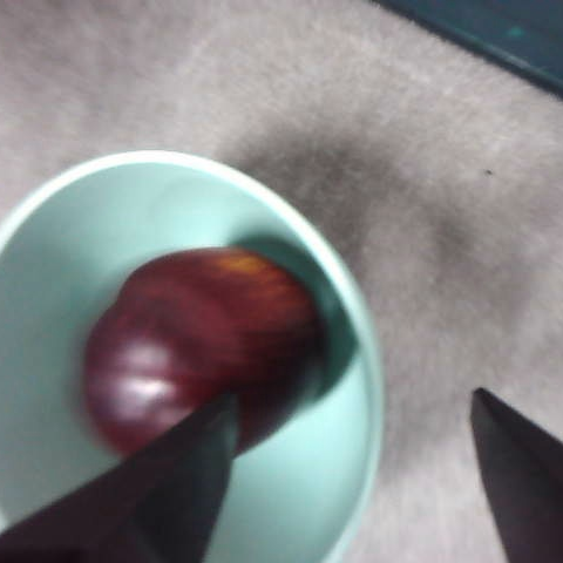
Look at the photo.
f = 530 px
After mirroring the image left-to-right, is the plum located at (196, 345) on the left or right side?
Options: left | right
right
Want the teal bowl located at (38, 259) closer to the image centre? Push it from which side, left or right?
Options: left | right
left
